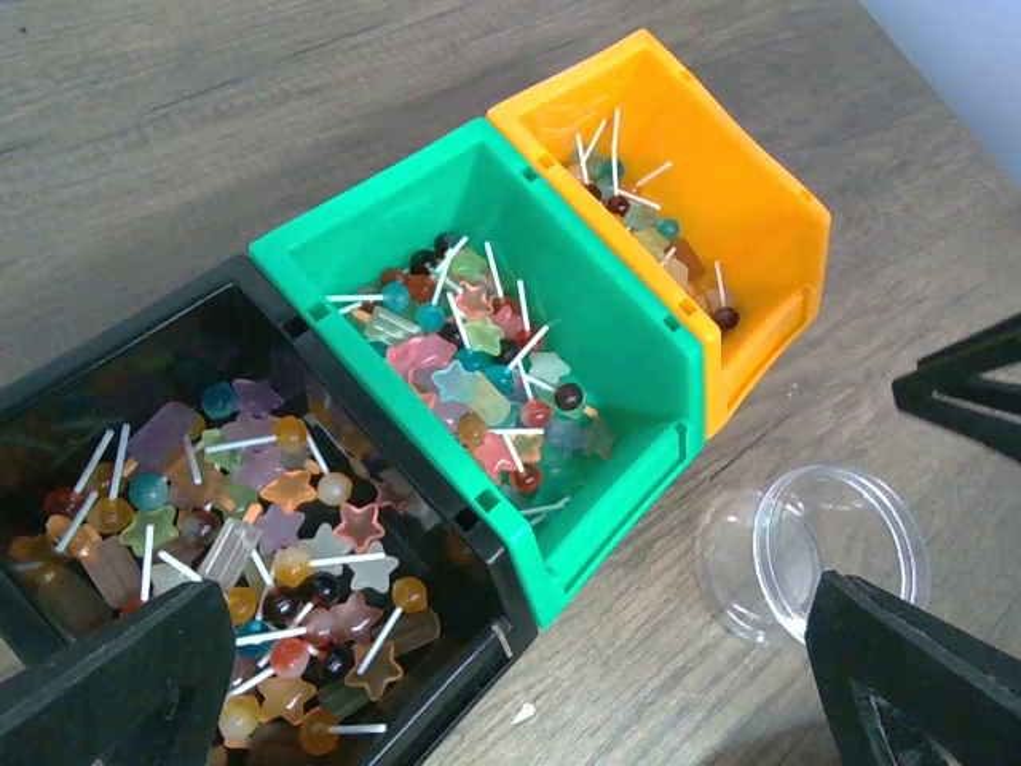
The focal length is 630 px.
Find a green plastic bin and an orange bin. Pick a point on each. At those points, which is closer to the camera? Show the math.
Green plastic bin: at (469, 184), depth ~ 29.5 cm
Orange bin: at (745, 214), depth ~ 34.1 cm
Depths: 29.5 < 34.1
Answer: green plastic bin
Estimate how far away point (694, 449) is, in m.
0.300
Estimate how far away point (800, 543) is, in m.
0.337
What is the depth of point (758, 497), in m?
0.341
